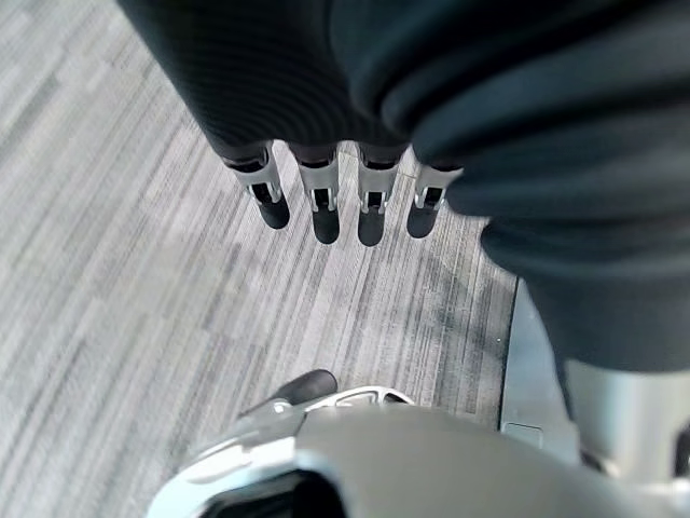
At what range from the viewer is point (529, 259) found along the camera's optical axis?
0.07 m

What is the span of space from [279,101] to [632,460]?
0.386 feet

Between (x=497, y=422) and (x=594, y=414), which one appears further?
(x=497, y=422)

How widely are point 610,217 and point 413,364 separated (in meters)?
0.59

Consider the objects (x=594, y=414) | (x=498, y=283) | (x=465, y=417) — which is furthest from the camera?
(x=498, y=283)

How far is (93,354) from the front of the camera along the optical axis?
521 mm

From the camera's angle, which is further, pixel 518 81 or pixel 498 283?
pixel 498 283

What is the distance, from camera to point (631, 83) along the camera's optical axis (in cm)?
3.8

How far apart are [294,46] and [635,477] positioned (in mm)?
120

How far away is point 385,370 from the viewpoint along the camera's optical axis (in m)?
0.59

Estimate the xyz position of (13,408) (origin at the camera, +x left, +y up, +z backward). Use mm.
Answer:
(493, -189, -482)

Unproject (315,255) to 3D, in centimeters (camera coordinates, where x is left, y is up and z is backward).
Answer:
(7.1, 4.3, -62.8)

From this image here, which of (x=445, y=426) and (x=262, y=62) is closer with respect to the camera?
(x=262, y=62)

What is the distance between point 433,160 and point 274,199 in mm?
109

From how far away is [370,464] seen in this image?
0.359 feet

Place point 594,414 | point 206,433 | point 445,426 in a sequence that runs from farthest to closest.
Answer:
point 206,433
point 445,426
point 594,414

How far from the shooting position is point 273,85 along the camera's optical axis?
7.0 cm

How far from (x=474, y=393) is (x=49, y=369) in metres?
0.69

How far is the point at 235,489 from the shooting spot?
0.439ft

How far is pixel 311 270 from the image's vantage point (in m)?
0.62

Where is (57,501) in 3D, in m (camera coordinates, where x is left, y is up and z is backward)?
(0.413, -0.312, -0.464)

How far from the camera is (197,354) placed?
1.799 ft

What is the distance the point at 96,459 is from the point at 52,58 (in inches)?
28.83
